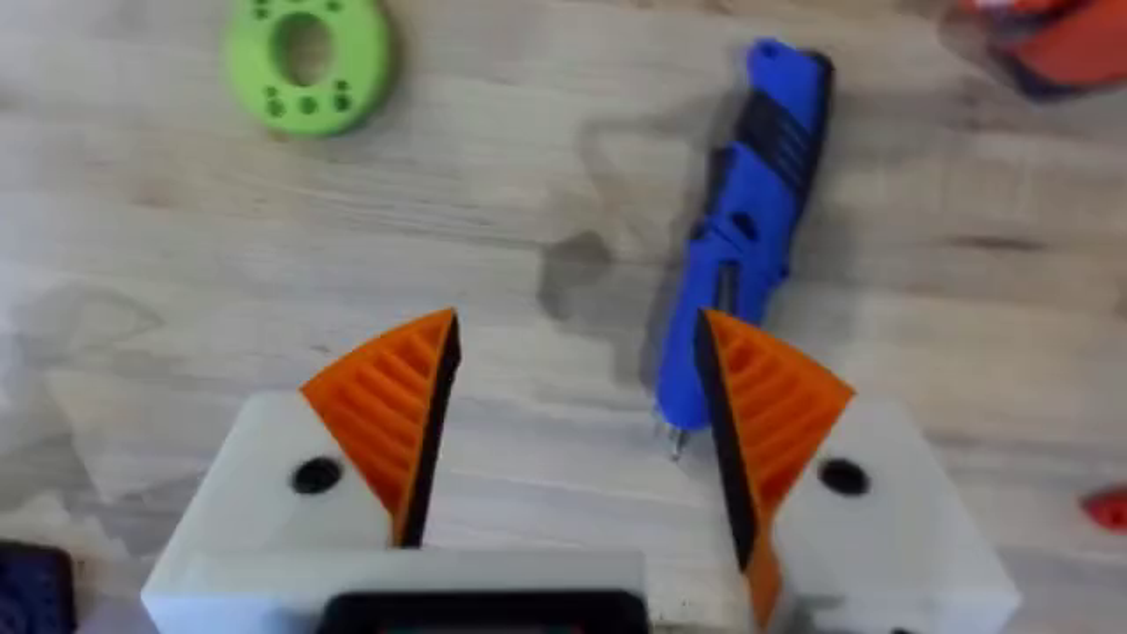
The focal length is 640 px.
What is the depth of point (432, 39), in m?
0.354
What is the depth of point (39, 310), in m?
0.411
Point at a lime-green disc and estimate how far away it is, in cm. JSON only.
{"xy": [310, 64], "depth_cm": 36.1}
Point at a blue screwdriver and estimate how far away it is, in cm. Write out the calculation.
Pixel: (749, 210)
Edges: (687, 432), (797, 48)
Apparent size = √((797 − 687)² + (432 − 48)²) = 399 px
Real size ≈ 20.0 cm
Distance = focal length × real size ÷ apparent size = 640 × 20.0 ÷ 399 = 32.1 cm
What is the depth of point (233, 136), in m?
0.376
